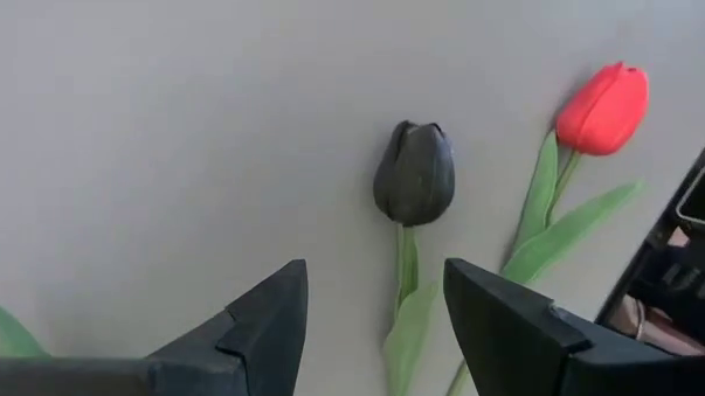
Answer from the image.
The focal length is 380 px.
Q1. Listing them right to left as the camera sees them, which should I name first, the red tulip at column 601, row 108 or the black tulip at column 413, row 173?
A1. the red tulip

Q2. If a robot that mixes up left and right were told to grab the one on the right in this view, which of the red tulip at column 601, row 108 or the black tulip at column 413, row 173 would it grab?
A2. the black tulip

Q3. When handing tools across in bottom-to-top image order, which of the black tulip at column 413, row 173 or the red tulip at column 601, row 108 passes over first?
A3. the black tulip

